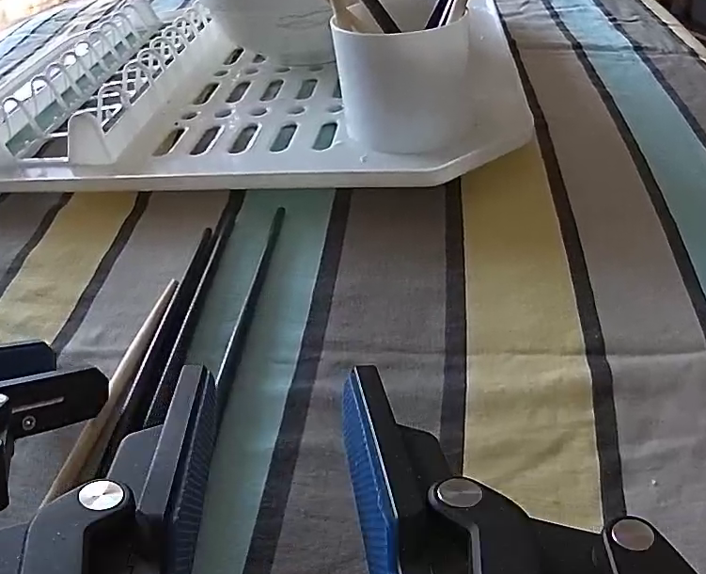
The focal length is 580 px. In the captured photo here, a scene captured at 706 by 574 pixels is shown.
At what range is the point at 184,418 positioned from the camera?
9.9 centimetres

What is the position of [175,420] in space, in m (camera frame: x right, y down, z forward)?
(-0.031, 0.024, 0.099)

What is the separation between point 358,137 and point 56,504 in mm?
242

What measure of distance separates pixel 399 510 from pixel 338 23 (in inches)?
9.67

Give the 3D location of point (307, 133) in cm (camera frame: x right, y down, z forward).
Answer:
(-2.4, -8.3, 30.5)

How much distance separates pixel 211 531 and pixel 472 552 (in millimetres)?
112

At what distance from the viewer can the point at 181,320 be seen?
0.22 metres

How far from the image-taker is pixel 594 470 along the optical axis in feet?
0.55

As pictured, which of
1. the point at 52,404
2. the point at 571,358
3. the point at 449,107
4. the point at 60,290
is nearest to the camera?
the point at 52,404

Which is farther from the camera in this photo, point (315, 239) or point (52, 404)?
point (315, 239)

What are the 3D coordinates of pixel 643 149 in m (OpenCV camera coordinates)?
(0.165, -0.072, 0.288)

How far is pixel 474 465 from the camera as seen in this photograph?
0.17 m

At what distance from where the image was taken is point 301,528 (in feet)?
0.53

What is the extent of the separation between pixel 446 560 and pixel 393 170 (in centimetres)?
19.7

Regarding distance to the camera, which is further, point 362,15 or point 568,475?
point 362,15

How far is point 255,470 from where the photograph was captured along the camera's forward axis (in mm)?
176

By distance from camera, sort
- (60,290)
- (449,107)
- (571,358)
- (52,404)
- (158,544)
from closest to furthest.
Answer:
1. (158,544)
2. (52,404)
3. (571,358)
4. (60,290)
5. (449,107)

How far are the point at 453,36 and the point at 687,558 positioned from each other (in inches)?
8.90

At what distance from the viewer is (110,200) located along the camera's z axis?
290 mm

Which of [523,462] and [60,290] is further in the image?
[60,290]

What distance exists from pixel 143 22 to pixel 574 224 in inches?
16.55

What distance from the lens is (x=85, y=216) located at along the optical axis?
0.28 m

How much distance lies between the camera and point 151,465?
0.09 m
